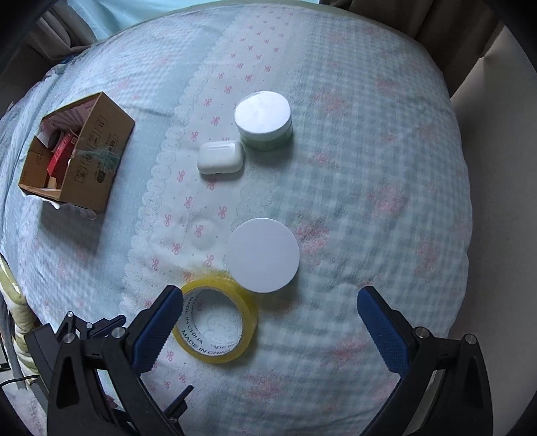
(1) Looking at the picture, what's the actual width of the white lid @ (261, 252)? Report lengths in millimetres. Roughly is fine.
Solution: 67
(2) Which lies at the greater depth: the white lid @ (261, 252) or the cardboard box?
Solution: cardboard box
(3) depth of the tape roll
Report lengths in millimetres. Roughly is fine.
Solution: 226
